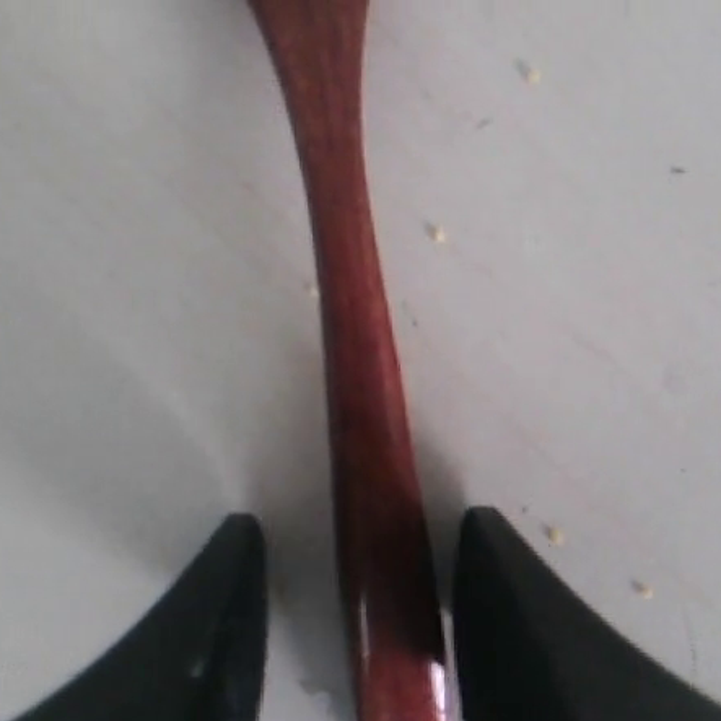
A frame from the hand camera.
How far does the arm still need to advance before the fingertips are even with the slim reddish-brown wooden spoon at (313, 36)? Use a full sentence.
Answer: Looking down the gripper's axis, the fingertips are behind the slim reddish-brown wooden spoon at (313, 36) by 1.7 centimeters.
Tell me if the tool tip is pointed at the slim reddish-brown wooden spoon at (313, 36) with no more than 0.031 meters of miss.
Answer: No.
